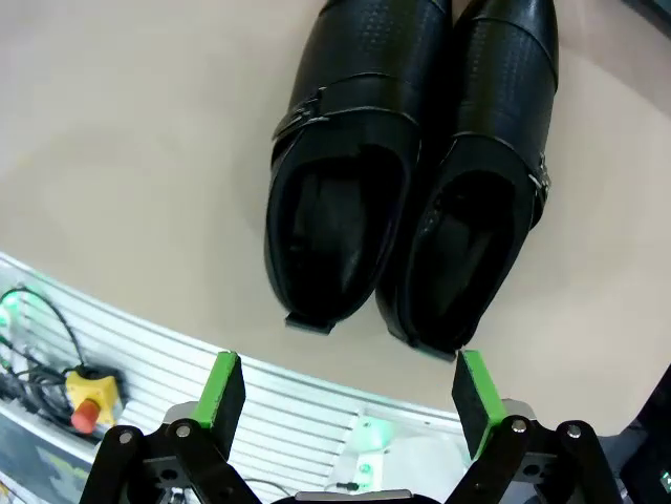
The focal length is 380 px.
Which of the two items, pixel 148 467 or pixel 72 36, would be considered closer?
pixel 148 467

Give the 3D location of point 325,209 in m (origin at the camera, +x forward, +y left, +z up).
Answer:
(0.198, 0.006, 0.026)

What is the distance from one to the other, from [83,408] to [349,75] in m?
0.547

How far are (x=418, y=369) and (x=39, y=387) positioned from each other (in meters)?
0.644

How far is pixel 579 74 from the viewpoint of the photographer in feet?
0.749

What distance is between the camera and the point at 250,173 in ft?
0.888

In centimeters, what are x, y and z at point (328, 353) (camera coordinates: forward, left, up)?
(31.3, 0.7, -7.9)

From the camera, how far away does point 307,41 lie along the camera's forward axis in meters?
0.225

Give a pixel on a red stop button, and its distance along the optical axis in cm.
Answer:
[83,404], 44.1 cm

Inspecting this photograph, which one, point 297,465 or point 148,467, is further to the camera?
point 297,465

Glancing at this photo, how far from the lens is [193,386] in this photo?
50.6cm

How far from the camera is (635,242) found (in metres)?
0.266

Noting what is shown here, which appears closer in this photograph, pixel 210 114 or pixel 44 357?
pixel 210 114

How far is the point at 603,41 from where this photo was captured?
21.6 centimetres

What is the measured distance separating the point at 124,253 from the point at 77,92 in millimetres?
151

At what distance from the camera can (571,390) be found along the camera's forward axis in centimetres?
31.8

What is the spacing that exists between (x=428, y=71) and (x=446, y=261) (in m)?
0.102

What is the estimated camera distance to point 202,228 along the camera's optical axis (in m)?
0.286
